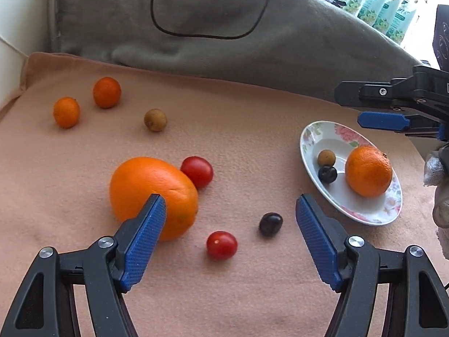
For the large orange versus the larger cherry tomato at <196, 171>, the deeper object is the larger cherry tomato.
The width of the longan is 3 centimeters.
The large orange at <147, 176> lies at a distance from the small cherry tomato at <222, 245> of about 8 centimeters.
